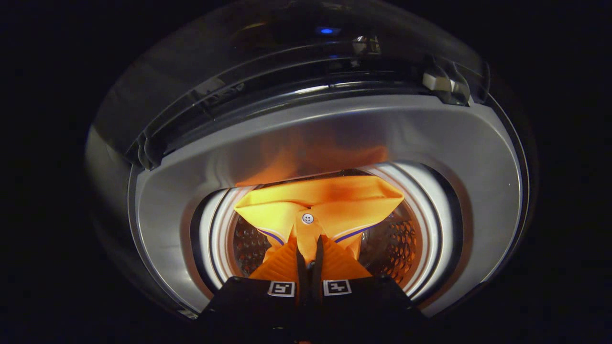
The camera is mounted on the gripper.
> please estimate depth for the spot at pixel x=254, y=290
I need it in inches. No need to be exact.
About 2 in.
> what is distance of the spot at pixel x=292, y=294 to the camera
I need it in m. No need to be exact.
I'd say 0.05 m.
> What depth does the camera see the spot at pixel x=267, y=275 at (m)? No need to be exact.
Depth: 0.08 m.
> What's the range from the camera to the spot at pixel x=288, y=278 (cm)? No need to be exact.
Roughly 8 cm from the viewpoint.
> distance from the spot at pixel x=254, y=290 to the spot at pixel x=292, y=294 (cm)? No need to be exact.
They're about 2 cm apart.
